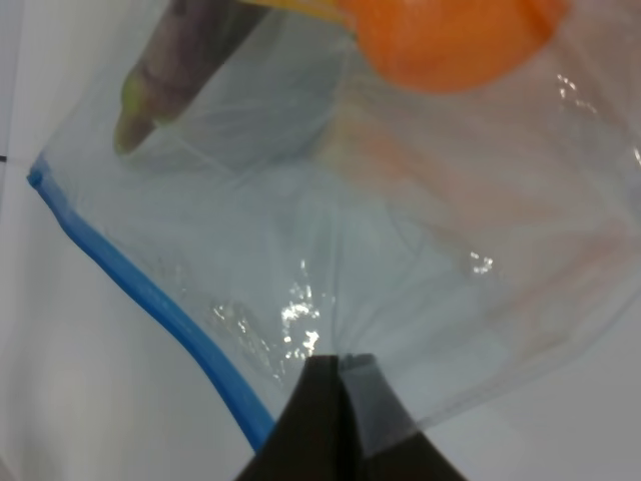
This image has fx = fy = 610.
> what is distance of the spot at pixel (41,376) to the camera
Use centimetres.
Approximately 55.5 centimeters
> The spot at pixel (621,435) is how far from the camera, in centimetres?
Approximately 16.6 centimeters
> How far from the spot at pixel (578,58) is the spot at pixel (621,435), in centimetres?
Approximately 10.7 centimeters
> how far away is the spot at pixel (578,58) from the camera in this shot
Use centimetres.
Approximately 18.2 centimeters
